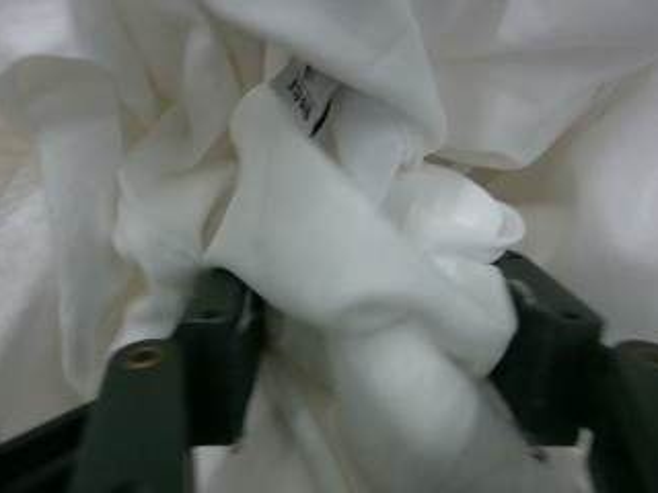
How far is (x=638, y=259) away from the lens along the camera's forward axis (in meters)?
0.095

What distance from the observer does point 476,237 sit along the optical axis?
90 millimetres

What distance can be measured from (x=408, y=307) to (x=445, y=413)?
19mm

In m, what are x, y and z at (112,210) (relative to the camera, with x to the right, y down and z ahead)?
(-0.047, -0.008, 0.097)

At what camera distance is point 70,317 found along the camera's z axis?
0.320 feet

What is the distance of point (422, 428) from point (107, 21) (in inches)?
3.73

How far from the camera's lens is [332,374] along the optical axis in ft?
0.270

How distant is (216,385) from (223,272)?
0.079ft

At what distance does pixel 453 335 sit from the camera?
7.8 cm

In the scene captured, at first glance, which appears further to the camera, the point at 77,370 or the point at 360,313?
the point at 77,370

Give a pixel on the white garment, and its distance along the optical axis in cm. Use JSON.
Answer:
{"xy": [360, 270], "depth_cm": 7.6}

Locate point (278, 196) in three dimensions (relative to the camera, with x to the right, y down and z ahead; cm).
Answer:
(-0.9, -0.9, 8.3)

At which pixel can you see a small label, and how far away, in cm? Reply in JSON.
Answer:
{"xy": [303, 93], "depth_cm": 8.4}

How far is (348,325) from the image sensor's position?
7.6 cm

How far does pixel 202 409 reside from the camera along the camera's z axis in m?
0.074

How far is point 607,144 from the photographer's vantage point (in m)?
0.099

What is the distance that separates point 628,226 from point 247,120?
0.275ft
